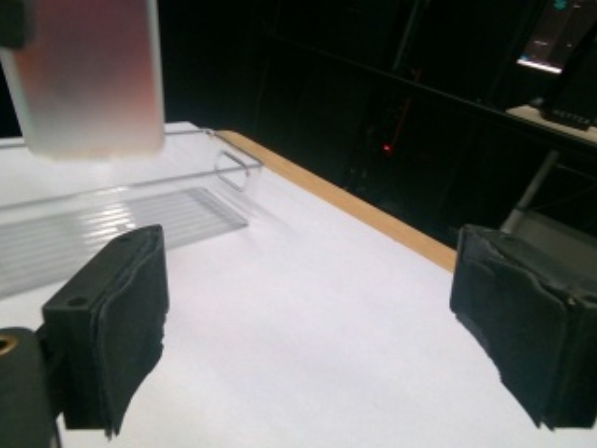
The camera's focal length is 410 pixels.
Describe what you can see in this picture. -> Two dark, worn gripper fingers are spread apart over a white table. A clear plastic tray with a ridged bottom sits on the left, and a blurry, translucent object with a reddish tint is in front of it at the top left. Beyond the table the background is mostly dark, with a small red light and part of a lit screen visible.
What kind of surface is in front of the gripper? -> A white tabletop with a wood-colored edge.
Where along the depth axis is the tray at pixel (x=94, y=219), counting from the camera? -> 38 centimetres
